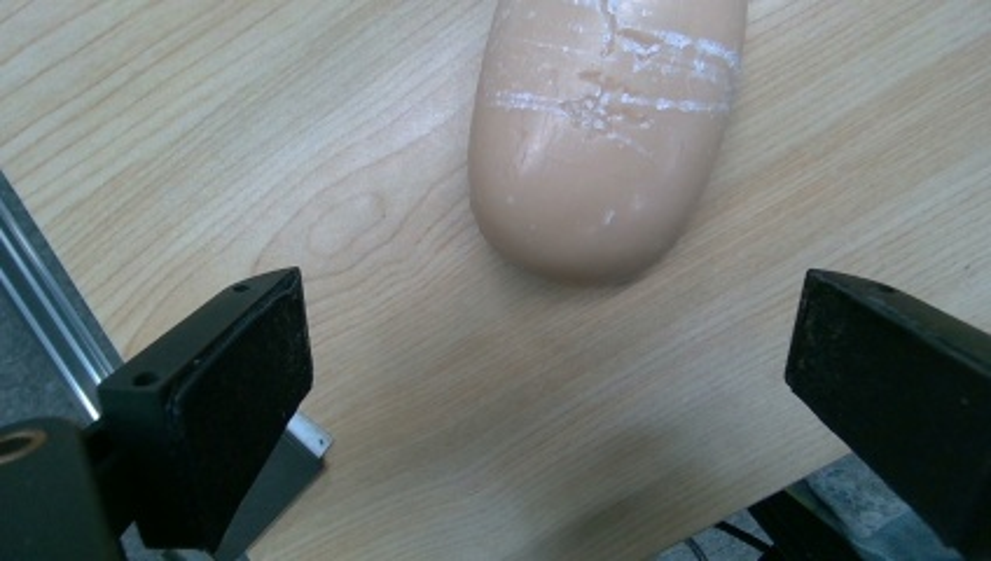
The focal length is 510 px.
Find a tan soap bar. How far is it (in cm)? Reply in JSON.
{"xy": [608, 129], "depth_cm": 10.9}
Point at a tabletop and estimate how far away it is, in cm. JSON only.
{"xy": [386, 153], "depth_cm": 14.0}
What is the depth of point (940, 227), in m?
0.132
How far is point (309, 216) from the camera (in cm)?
14.4
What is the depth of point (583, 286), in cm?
14.1
